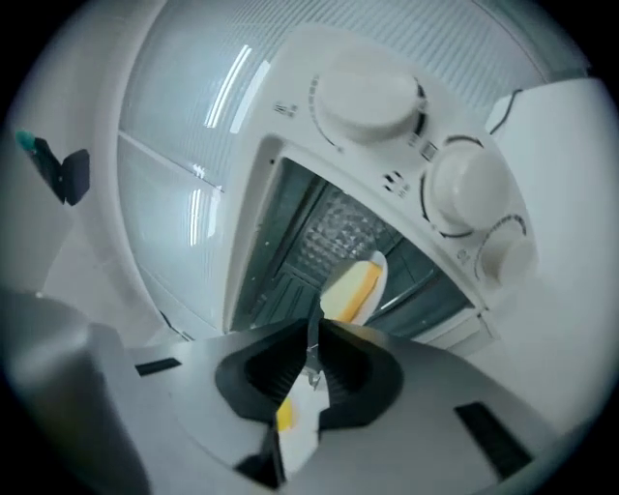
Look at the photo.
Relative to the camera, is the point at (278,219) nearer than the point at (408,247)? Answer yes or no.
yes
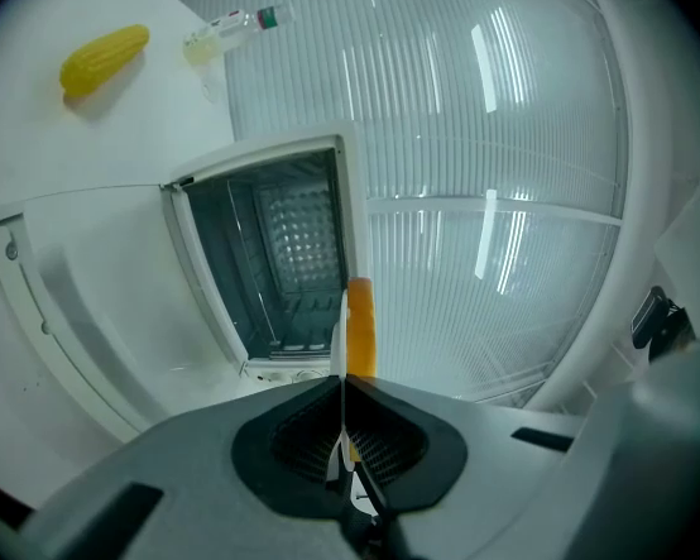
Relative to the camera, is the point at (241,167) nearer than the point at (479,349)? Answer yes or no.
yes
